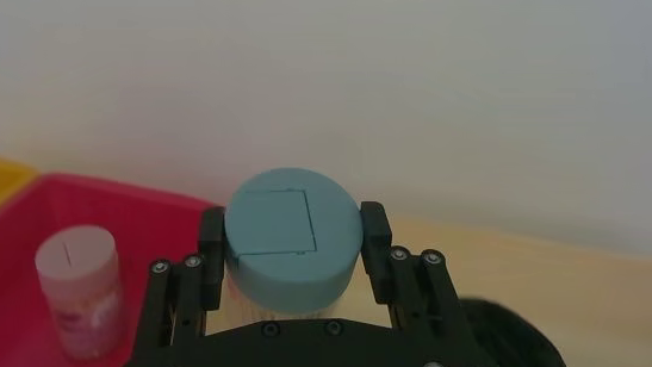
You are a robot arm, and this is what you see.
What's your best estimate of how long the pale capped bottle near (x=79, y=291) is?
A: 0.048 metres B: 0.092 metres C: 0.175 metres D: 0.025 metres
B: 0.092 metres
